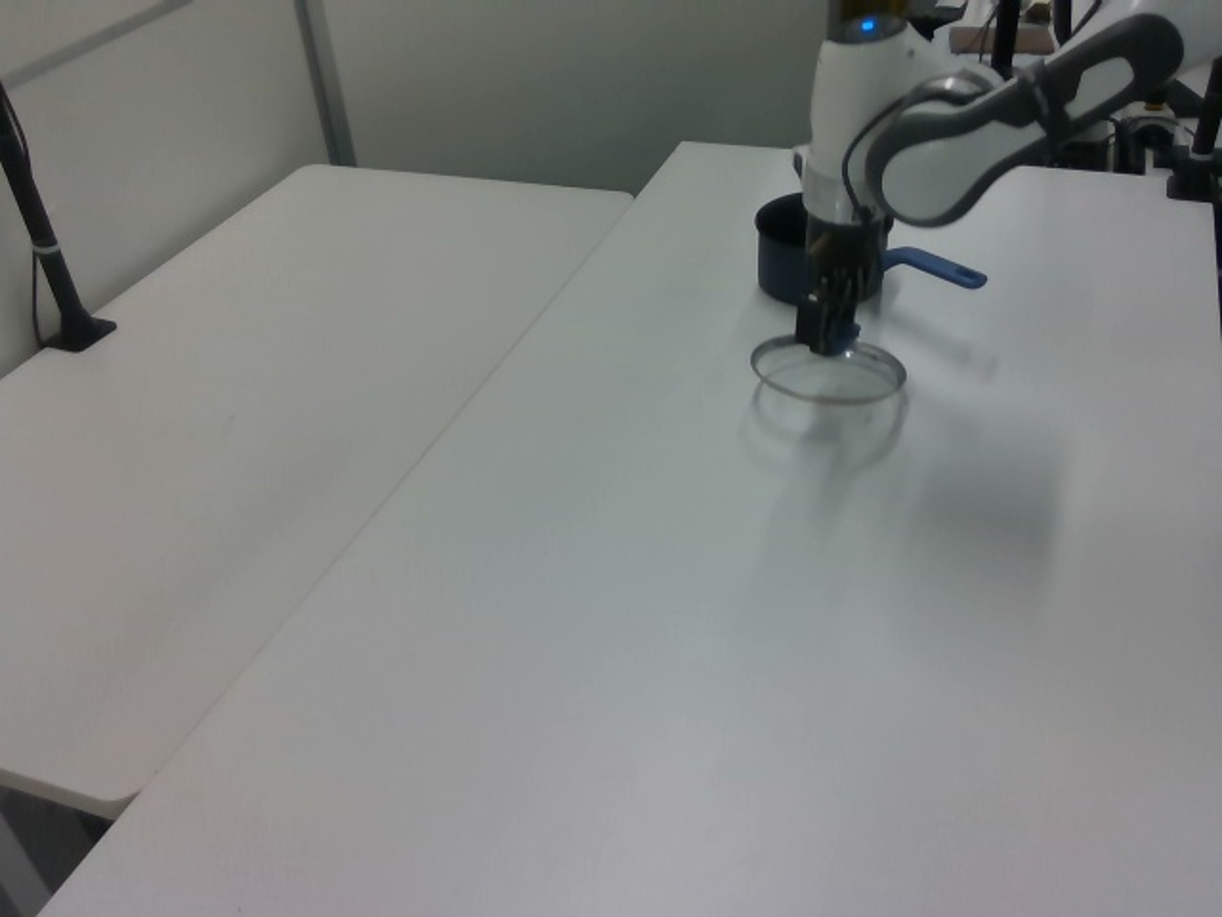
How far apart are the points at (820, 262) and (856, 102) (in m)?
0.179
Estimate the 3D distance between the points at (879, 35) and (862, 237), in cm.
19.9
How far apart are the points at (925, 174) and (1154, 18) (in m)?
0.197
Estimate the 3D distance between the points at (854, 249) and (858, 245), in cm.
0.5
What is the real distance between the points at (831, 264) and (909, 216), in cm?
17.3
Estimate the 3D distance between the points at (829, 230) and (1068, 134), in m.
0.275
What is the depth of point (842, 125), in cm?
105.6
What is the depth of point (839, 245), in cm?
114.7
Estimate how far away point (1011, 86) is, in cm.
91.9
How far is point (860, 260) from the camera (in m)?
1.159
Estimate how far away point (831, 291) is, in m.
1.181
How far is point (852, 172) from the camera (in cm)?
108.6
